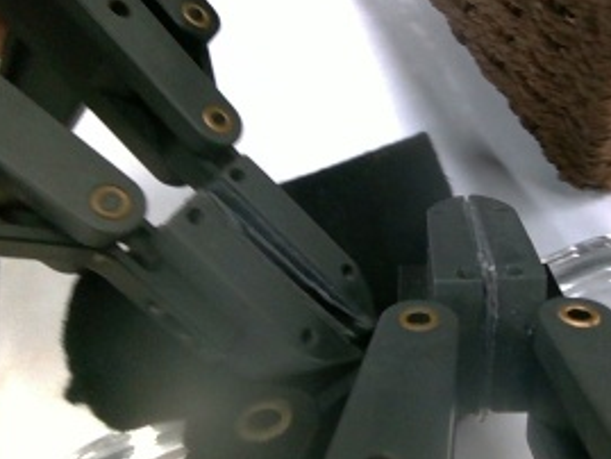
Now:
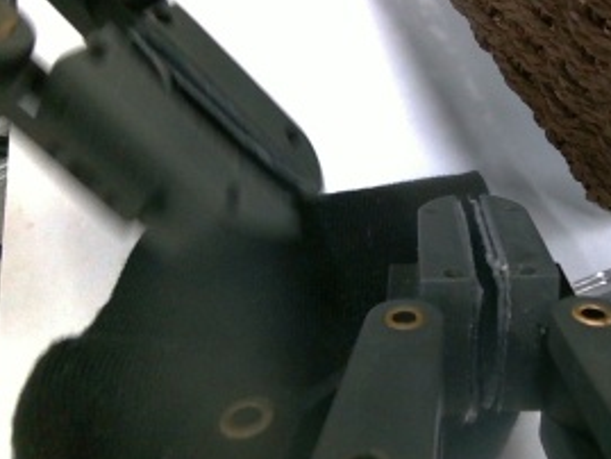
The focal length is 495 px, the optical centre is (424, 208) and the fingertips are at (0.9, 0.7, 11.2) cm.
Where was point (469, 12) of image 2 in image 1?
[445, 8]
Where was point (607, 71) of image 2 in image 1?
[569, 55]
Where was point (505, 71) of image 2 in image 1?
[480, 62]
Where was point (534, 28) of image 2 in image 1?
[505, 20]
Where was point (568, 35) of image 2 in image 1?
[535, 24]
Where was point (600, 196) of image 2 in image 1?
[571, 175]
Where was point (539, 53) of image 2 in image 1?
[510, 43]
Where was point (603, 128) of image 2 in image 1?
[569, 109]
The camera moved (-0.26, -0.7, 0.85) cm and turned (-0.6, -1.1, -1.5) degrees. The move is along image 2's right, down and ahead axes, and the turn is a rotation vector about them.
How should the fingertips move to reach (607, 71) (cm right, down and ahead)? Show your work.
Match in image 1: (569, 55)
Lens distortion: small
Without the rotation = (569, 55) rotated by (0.6, 1.1, 1.5) degrees = (584, 52)
Parallax in x = 584 − 607 = -23 px
Pixels from centre = 584 − 424 = 160 px
Depth = (focal length × move right − pixels from centre × move ahead) ÷ parallax = (495 × (-0.26) − 160 × 0.85) ÷ (-23) = (-128.7 − 136) ÷ (-23) = -264.7 ÷ (-23) = 11.5 cm
Right of the camera = (x − centre x) × depth ÷ focal length = (607 − 424) × 11.5 ÷ 495 = 4.3 cm
Down from the camera = (y − centre y) × depth ÷ focal length = (71 − 208) × 11.5 ÷ 495 = -3.2 cm
From the fingertips = (right, down, depth) − fingertips = (4.3, -3.2, 11.5) − (0.9, 0.7, 11.2) = (3.4, -3.9, 0.3) cm
Between the fingers? no
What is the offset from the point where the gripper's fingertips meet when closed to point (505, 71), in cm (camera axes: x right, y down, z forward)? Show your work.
Match in image 1: (480, 62)
Lens distortion: small
Without the rotation = (480, 62) rotated by (0.6, 1.1, 1.5) degrees = (494, 58)
Parallax in y = 58 − 71 = -13 px
Pixels from centre = 58 − 208 = -150 px
Depth = (focal length × move down − pixels from centre × move ahead) ÷ parallax = (495 × (-0.7) − (-150) × 0.85) ÷ (-13) = (-346.5 − (-127.5)) ÷ (-13) = -219 ÷ (-13) = 16.8 cm
Right of the camera = (x − centre x) × depth ÷ focal length = (505 − 424) × 16.8 ÷ 495 = 2.7 cm
Down from the camera = (y − centre y) × depth ÷ focal length = (71 − 208) × 16.8 ÷ 495 = -4.6 cm
From the fingertips = (right, down, depth) − fingertips = (2.7, -4.6, 16.8) − (0.9, 0.7, 11.2) = (1.8, -5.3, 5.6) cm
Between the fingers? no
